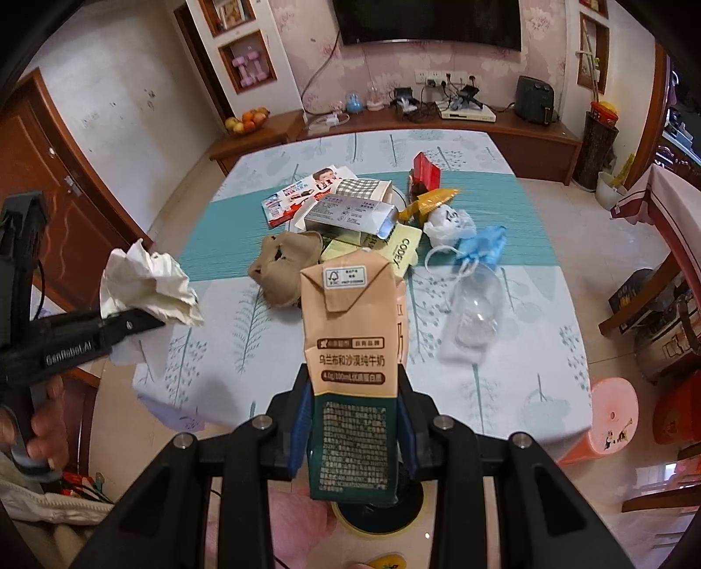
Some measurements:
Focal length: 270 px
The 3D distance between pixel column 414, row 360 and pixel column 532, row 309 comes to 164 millimeters.
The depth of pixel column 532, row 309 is 275 millimeters.
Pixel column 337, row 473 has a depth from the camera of 89 millimeters.
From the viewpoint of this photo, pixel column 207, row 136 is 2327 millimeters away.
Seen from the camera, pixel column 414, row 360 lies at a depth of 276 millimeters.
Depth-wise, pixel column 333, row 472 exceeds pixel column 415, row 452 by 22 millimeters.
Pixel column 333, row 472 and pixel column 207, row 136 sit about 3416 millimeters from each other.
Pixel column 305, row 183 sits 460 millimeters from the camera.
